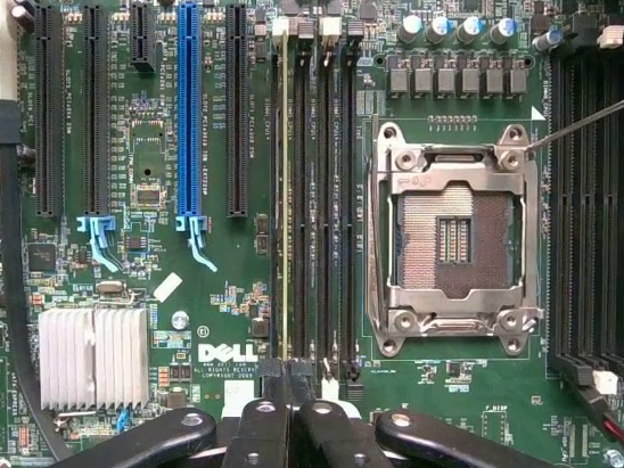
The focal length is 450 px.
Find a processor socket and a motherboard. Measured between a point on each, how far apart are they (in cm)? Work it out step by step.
Processor socket: at (453, 212), depth ≈ 19.5 cm
Motherboard: at (367, 261), depth ≈ 19.7 cm
Offset across the image ≈ 4.3 cm
Depth offset = 19.7 - 19.5 = 0.2 cm
Total distance = √(offset across the image² + depth offset²) = √(4.3² + 0.2²) = 4.3 cm
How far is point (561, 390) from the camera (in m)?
0.200
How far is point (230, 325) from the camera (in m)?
0.199
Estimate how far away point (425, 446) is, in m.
0.090
